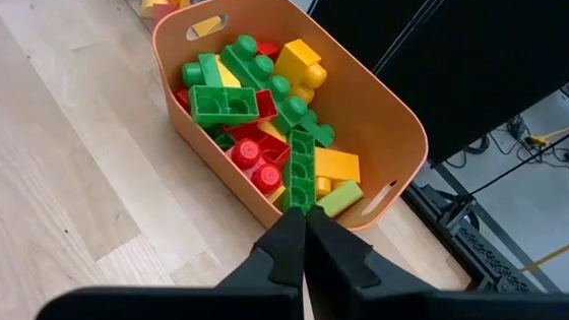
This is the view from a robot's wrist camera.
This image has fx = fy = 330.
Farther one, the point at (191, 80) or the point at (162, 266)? point at (191, 80)
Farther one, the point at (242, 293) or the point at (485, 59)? point at (485, 59)
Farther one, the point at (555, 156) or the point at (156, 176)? point at (555, 156)
